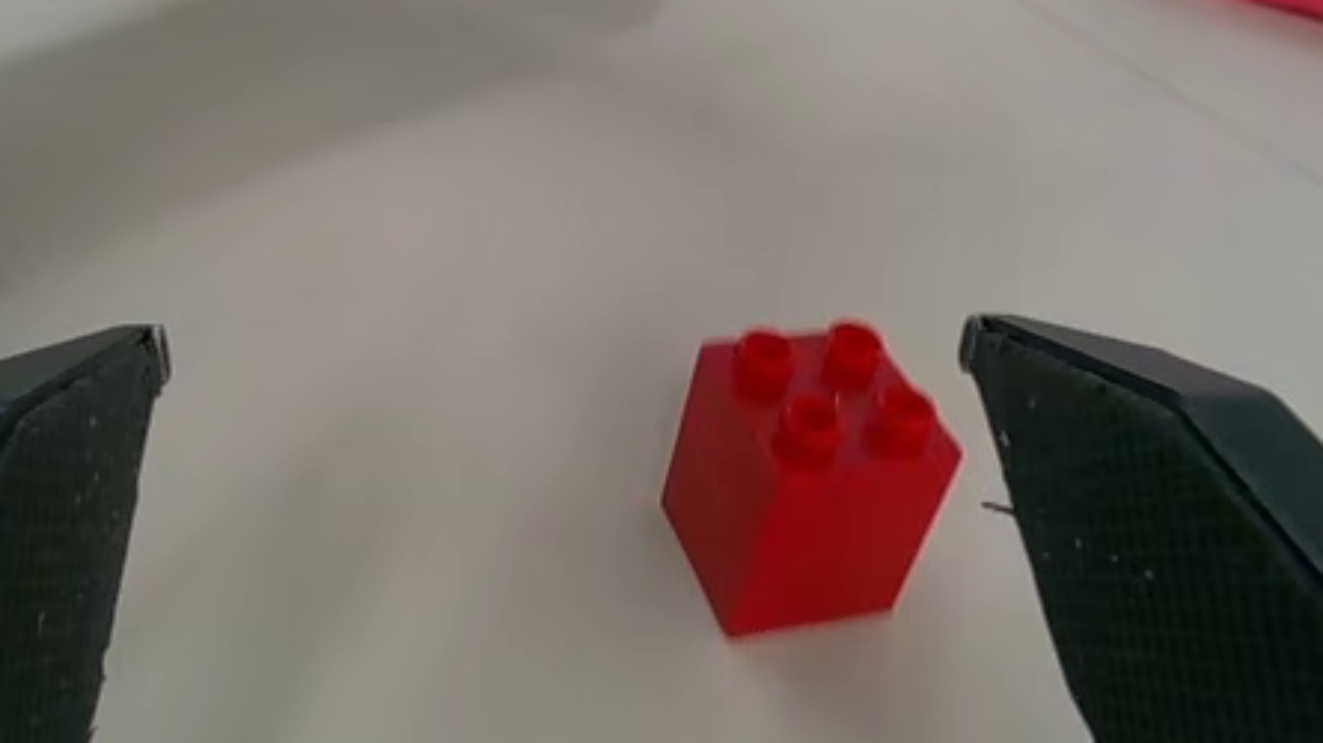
- Width across the red cube, please. [millimetres]
- 51 mm
- In this picture, how far from the camera is the red cube, in millimetres?
- 171 mm
